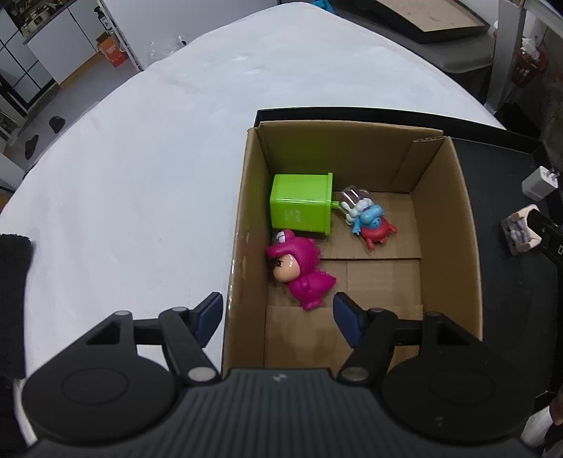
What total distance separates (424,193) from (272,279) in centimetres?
15.7

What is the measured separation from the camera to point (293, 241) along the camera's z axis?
0.662 feet

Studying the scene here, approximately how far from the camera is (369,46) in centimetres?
34.8

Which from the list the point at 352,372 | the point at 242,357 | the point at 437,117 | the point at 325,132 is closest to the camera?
the point at 352,372

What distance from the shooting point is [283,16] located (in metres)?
0.425

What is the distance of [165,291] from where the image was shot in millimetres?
254

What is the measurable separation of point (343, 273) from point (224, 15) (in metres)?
1.565

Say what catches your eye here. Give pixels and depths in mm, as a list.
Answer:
- pink toy (302, 271): 199 mm
- white bed cover (148, 168): 322 mm
- cardboard box (457, 225): 152 mm

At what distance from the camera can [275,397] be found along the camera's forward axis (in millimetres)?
52

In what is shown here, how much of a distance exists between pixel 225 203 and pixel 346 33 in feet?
1.298

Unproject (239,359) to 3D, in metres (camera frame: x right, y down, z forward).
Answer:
(-0.024, 0.077, 0.147)

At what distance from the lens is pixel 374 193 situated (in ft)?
0.797

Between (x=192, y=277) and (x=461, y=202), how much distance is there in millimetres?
248

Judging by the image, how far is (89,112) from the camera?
425 mm

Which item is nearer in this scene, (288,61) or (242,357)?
(242,357)

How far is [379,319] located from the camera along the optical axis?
0.091 metres

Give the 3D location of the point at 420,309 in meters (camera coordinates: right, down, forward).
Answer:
(0.124, 0.066, 0.198)

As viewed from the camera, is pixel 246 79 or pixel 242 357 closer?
pixel 242 357
